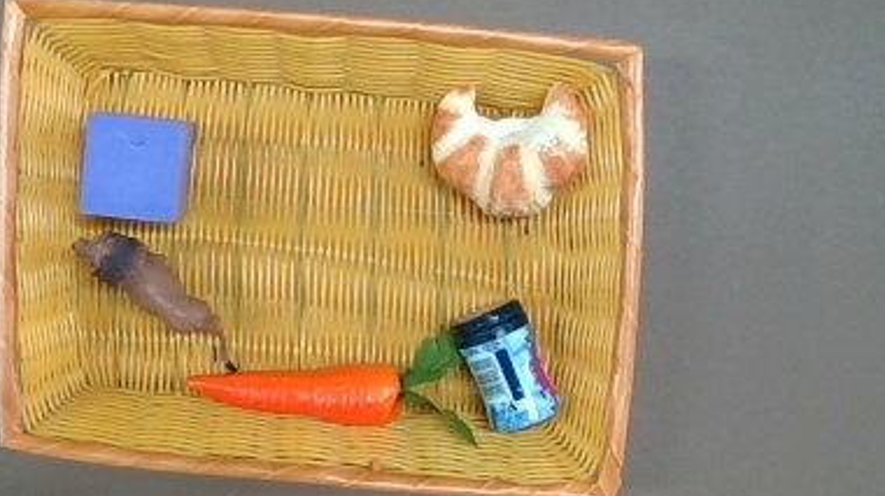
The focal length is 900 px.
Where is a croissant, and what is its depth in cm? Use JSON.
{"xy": [511, 150], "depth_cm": 56.0}
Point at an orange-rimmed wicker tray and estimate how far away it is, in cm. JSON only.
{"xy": [625, 273], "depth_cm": 55.8}
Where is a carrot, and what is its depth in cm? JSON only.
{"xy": [303, 392], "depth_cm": 59.6}
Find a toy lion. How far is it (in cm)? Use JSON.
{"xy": [143, 278], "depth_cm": 56.0}
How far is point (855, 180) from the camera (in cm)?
60.8
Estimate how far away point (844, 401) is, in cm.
61.5
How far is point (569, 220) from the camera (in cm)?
59.5
